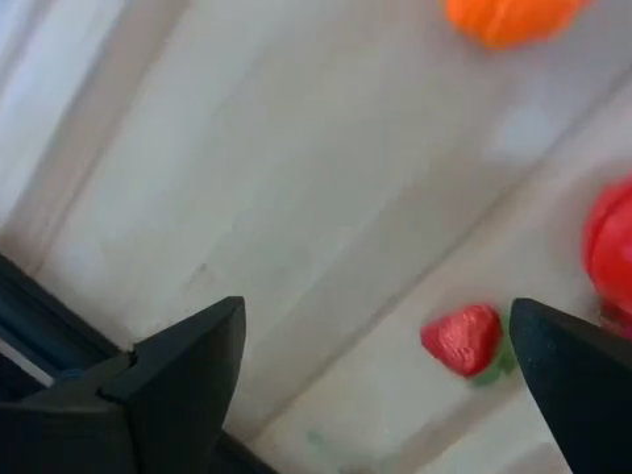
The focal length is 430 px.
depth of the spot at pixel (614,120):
14.8 cm
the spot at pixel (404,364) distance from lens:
19.3 cm
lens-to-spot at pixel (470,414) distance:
19.4 cm
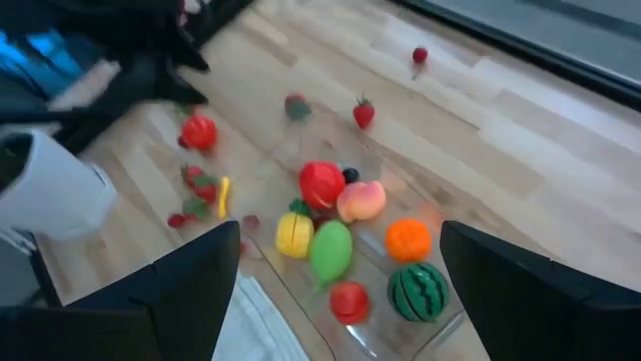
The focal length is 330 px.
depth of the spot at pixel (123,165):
57.0 cm
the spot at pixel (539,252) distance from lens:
36.3 cm
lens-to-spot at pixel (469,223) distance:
39.4 cm
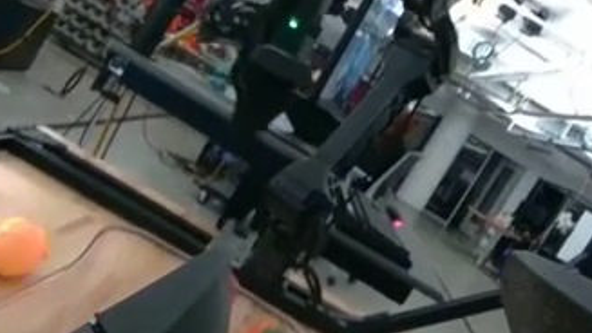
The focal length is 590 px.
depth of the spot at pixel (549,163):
422.3 cm
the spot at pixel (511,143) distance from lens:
428.3 cm
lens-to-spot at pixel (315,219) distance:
65.4 cm
